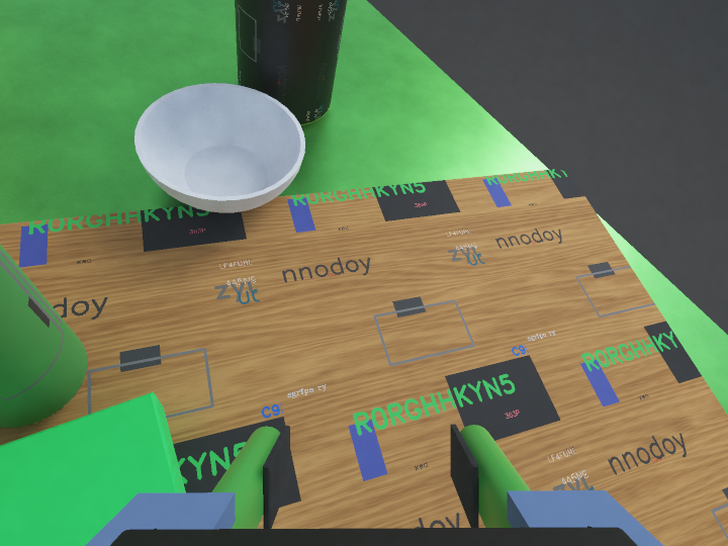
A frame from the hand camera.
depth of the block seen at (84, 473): 7.4 inches
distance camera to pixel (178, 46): 15.1 inches
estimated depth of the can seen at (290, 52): 11.9 inches
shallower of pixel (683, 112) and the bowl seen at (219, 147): The bowl seen at (219, 147)
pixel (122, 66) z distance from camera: 14.2 inches
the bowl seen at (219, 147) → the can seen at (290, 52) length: 3.2 inches
